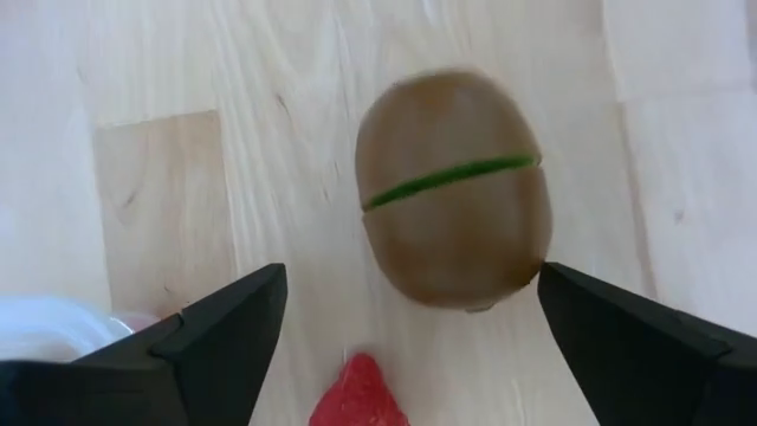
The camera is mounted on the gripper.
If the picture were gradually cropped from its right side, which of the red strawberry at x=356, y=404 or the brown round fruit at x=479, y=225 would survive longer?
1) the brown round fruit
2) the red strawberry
2) the red strawberry

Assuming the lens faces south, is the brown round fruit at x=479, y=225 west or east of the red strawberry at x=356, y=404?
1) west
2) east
1) west

